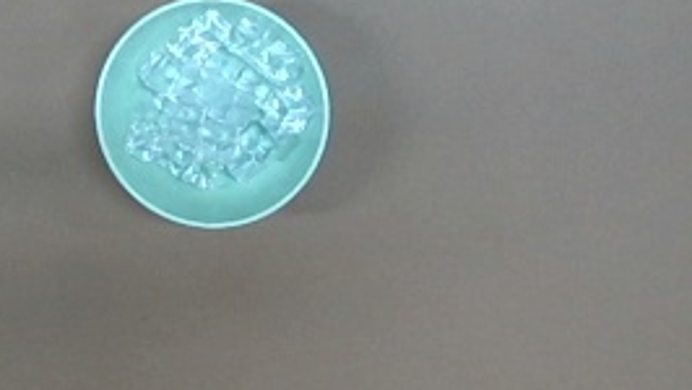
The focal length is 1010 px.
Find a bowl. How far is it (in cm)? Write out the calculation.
Position in the image: (118, 110)
Edges: (94, 111), (329, 111)
Apparent size = 329 − 94 = 235 px
Physical size ≈ 13.6 cm
Distance = focal length × physical size / apparent size = 1010 × 13.6 / 235 = 58.5 cm
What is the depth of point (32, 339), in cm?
64.8
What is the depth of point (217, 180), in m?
0.610
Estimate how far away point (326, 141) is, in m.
0.630
